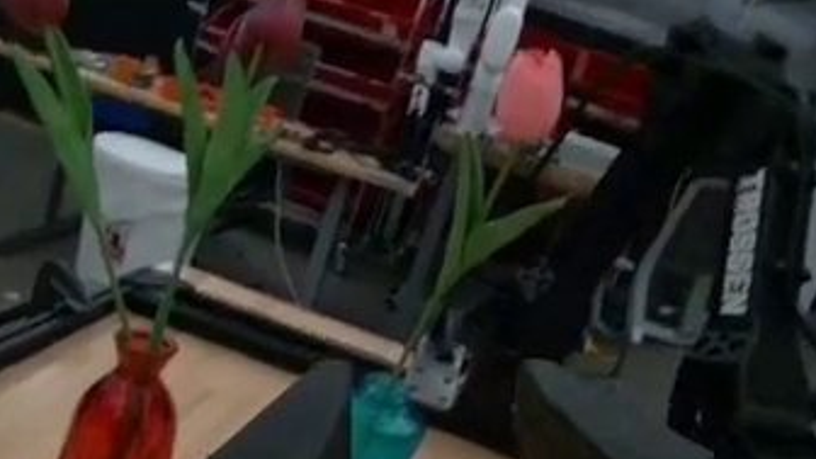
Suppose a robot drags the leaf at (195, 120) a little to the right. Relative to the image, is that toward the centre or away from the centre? Toward the centre.
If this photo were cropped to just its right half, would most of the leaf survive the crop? No.
